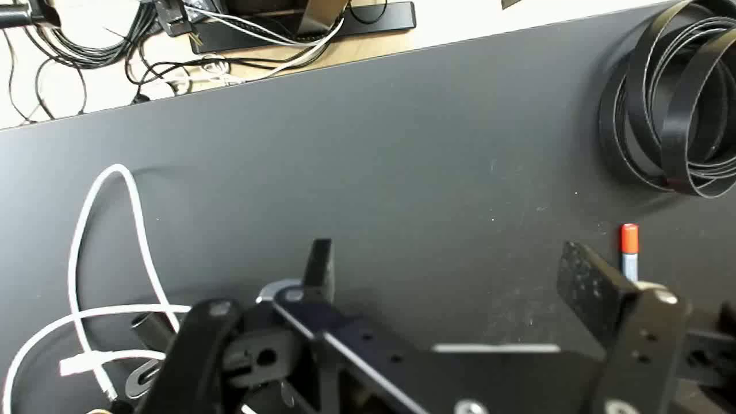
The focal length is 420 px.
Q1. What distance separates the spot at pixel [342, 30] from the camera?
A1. 1451 millimeters

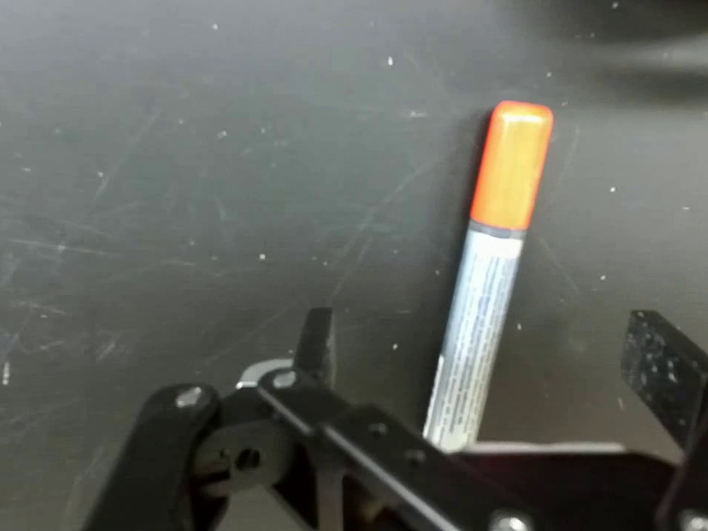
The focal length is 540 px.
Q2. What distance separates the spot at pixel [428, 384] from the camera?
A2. 197 millimeters

